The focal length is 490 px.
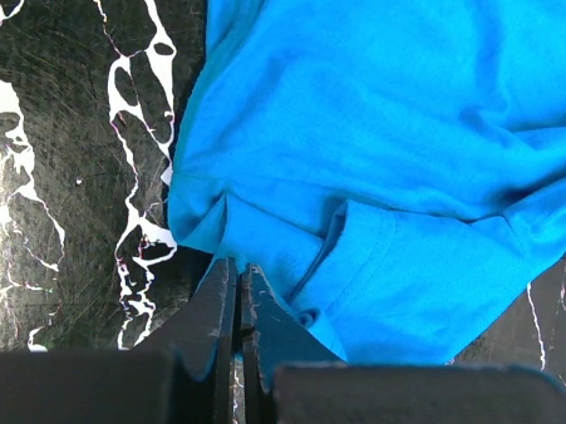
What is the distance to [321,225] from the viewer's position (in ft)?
0.640

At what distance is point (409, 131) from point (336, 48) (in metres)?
0.045

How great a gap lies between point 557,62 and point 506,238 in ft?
0.283

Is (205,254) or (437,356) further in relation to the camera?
(437,356)

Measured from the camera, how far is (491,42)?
0.216m

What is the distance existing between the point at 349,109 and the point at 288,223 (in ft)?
0.168

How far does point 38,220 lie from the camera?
169mm

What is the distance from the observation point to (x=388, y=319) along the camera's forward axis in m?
0.206

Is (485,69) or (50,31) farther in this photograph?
(485,69)

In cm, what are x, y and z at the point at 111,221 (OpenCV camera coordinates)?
(-6.4, 0.3, 17.8)

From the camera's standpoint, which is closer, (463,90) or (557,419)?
(557,419)

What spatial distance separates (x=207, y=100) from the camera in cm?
17.7

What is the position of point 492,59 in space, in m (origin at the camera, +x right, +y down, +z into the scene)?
(0.090, -0.066, 0.217)

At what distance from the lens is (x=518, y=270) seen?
0.218 m

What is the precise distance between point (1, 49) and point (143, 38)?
0.159 ft

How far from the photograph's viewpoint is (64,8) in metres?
0.165

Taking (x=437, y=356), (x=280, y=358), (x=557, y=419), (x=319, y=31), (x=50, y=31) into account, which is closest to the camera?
(x=557, y=419)

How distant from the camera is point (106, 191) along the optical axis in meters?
0.176

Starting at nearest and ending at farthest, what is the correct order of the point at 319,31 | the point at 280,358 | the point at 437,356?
the point at 280,358 → the point at 319,31 → the point at 437,356

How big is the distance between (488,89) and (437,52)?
0.102ft

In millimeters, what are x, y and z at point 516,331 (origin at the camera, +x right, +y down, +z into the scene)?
(115, 59, 249)

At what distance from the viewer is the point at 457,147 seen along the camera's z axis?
21.1cm

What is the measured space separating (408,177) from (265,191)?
62 mm
